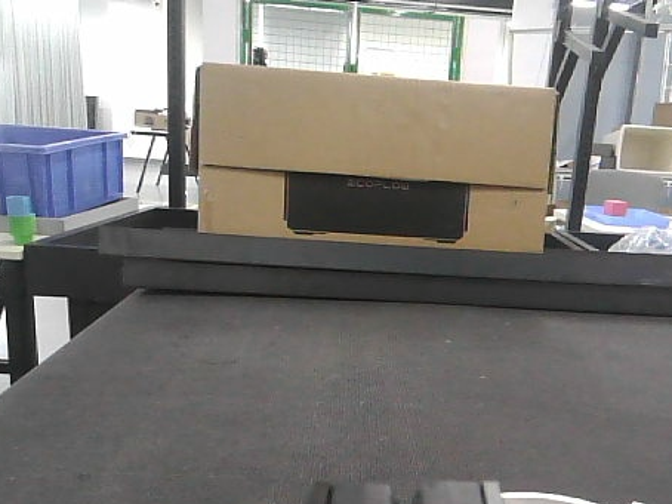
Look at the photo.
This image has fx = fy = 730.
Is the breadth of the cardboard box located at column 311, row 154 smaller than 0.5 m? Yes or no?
yes

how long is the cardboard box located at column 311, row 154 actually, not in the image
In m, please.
0.45

